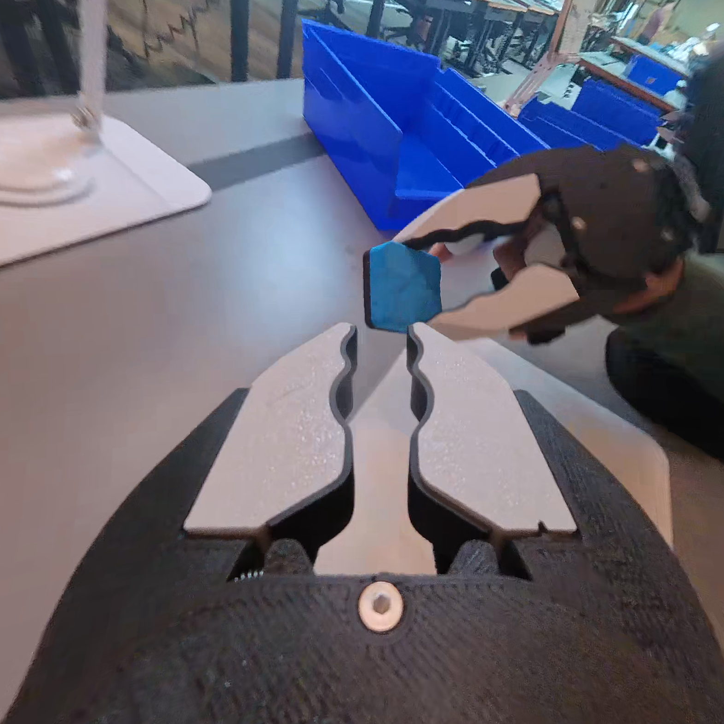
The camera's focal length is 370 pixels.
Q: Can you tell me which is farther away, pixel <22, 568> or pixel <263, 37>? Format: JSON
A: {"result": "pixel <263, 37>"}
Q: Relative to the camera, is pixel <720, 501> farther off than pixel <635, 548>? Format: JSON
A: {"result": true}
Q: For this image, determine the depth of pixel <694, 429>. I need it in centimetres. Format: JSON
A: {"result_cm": 31.0}
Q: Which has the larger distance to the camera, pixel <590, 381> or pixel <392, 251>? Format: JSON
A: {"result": "pixel <590, 381>"}
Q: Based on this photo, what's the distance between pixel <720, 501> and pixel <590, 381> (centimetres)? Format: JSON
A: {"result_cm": 13.0}
